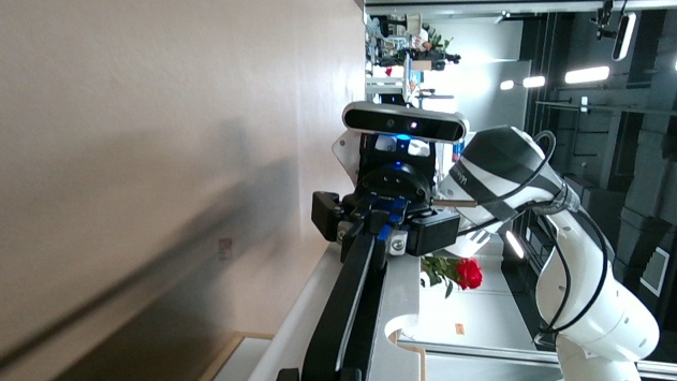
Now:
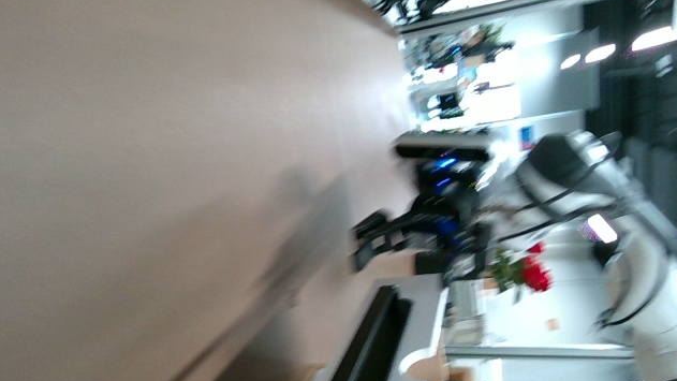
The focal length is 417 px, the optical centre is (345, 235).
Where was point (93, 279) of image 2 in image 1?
out of view
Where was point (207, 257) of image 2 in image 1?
[122, 167]
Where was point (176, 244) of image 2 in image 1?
[78, 134]
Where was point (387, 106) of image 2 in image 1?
[344, 76]
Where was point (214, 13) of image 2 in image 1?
out of view
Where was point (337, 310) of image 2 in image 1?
[271, 277]
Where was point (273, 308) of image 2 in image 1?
[200, 256]
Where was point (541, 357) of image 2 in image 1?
[457, 355]
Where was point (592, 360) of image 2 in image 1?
[502, 361]
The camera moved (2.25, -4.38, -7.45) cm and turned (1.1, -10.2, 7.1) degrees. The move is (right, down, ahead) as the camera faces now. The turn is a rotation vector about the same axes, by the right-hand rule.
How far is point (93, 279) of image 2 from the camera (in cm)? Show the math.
Same point in image 1: out of view, so can't triangulate
Depth ~ 26.4 cm
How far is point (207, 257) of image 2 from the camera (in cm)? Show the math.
Same point in image 1: (122, 167)
Lens distortion: small
Without the rotation = (122, 167) rotated by (-1.1, 10.2, -7.1) degrees = (205, 201)
Disparity in y = 201 - 257 = -56 px
Pixels from centre = 201 - 235 = -34 px
Depth = (focal length * move down - pixels from centre * move ahead) / disparity = (417 * (-4.38) - (-34) * (-7.45)) / (-56) = (-1826.46 - 253.3) / (-56) = -2079.76 / (-56) = 37.1 cm
